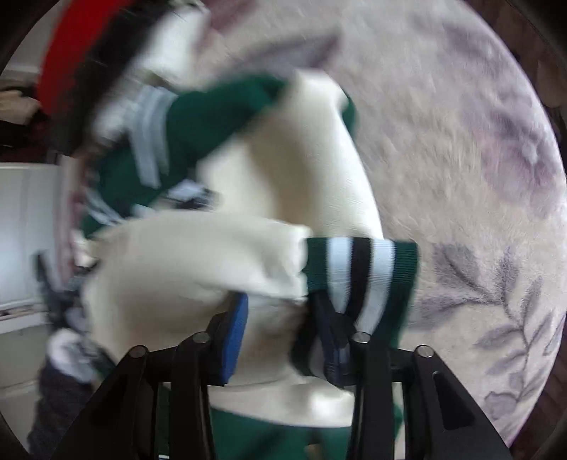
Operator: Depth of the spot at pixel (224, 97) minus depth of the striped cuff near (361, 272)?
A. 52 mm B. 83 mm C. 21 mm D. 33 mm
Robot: C
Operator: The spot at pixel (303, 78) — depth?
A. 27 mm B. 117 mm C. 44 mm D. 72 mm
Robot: B
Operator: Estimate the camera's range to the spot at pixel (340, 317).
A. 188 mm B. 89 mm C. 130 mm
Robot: B
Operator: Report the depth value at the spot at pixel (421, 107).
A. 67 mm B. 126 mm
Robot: B
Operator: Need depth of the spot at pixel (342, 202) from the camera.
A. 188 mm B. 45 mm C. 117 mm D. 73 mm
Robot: C
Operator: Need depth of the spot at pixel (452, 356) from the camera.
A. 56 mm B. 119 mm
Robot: B
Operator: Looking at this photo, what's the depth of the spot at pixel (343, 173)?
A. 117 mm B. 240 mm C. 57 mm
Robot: A
